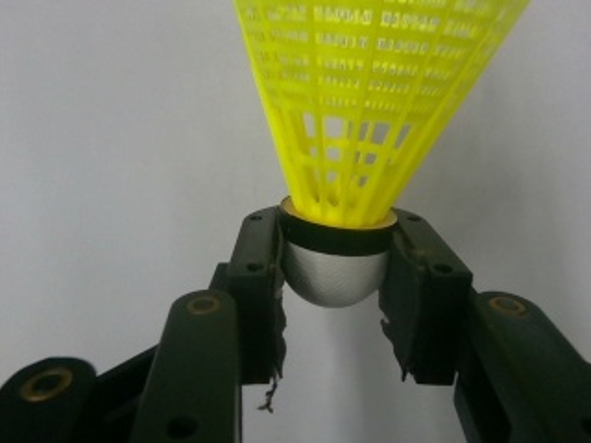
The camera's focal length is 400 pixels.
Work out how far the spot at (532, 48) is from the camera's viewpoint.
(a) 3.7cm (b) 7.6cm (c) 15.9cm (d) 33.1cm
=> (c) 15.9cm
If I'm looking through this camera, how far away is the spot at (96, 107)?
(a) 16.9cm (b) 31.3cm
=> (a) 16.9cm
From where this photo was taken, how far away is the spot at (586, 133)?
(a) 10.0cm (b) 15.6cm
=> (b) 15.6cm
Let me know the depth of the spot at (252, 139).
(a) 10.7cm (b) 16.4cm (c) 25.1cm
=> (b) 16.4cm
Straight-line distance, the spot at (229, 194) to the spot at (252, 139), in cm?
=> 2.4cm.
